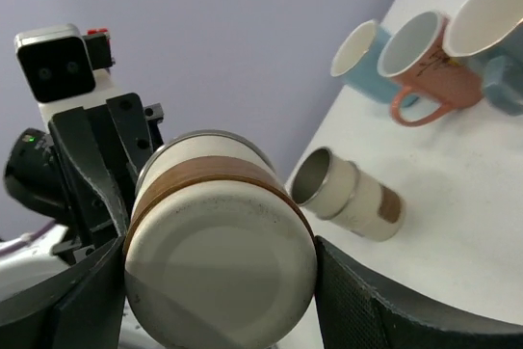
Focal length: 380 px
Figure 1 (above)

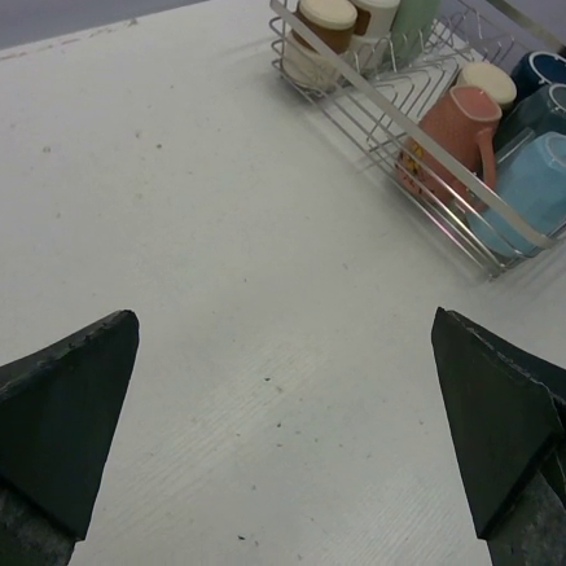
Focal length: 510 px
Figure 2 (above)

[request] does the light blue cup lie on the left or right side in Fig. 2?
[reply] Right.
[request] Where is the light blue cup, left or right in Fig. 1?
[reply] Right.
